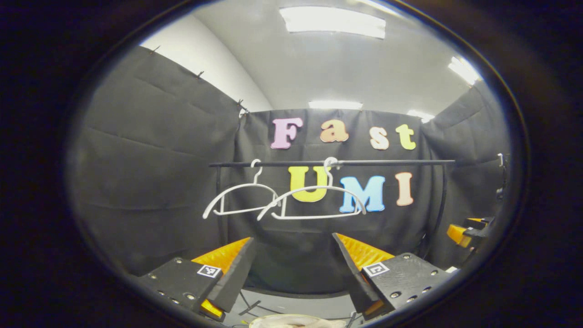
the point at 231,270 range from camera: 67 mm.
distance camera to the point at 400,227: 476 mm.
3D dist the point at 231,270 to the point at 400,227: 726 mm.
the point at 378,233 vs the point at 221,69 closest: The point at 378,233.
